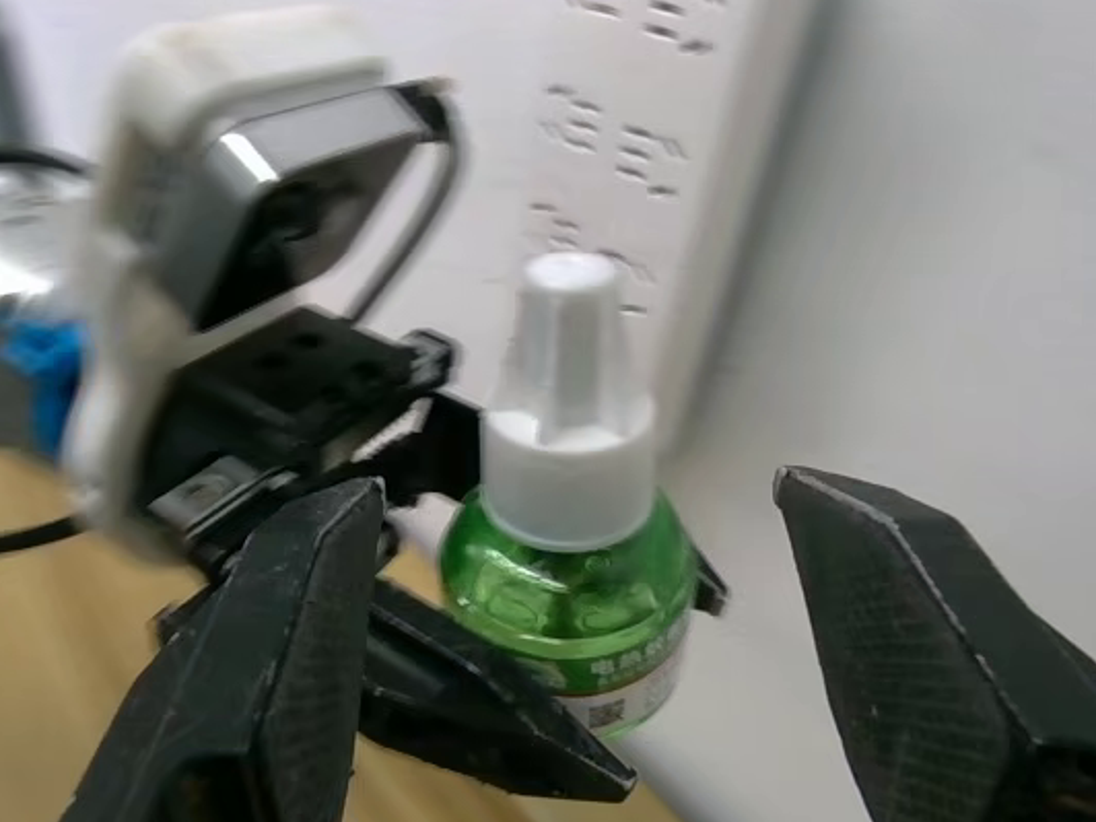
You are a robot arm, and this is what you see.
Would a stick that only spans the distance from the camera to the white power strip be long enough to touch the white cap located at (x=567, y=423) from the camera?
yes
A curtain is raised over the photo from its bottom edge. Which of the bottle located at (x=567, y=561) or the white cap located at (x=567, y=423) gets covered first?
the bottle
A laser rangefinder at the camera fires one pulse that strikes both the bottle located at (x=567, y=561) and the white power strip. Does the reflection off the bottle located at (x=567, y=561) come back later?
no
